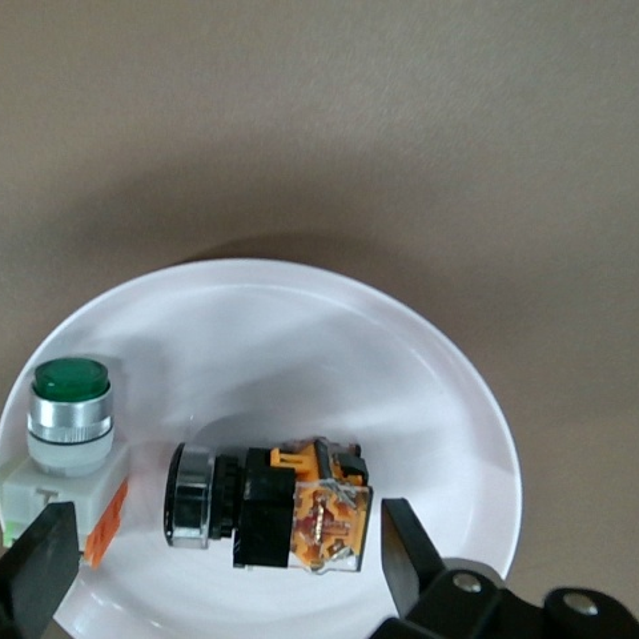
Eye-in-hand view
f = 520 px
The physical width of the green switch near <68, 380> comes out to 2.3 cm.
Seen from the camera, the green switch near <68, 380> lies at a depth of 16.7 cm.
